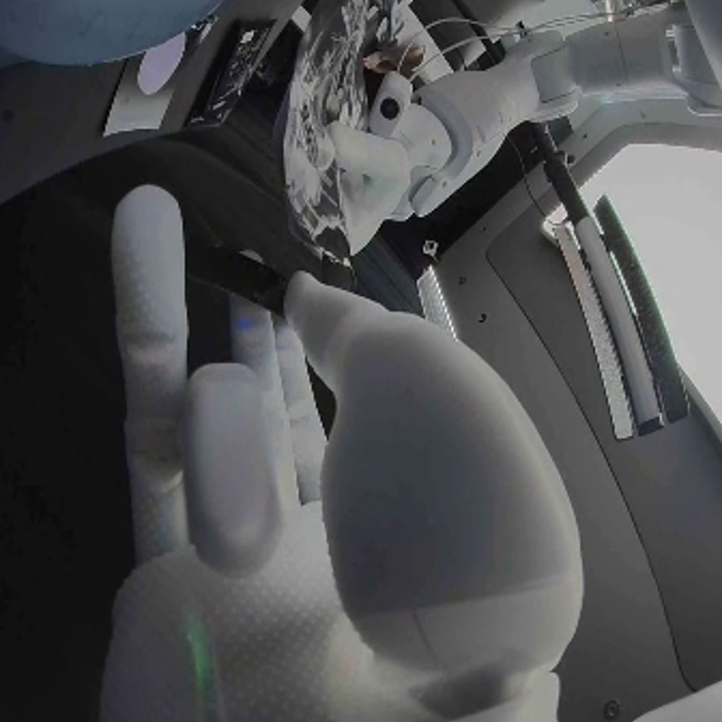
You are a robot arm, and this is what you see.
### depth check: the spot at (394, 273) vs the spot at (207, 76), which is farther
The spot at (394, 273).

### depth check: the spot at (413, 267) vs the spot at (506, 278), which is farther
The spot at (413, 267).

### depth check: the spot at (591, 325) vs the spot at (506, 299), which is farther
The spot at (506, 299).

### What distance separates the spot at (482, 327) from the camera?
2.03 m.

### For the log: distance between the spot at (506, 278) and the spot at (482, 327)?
0.42 m.

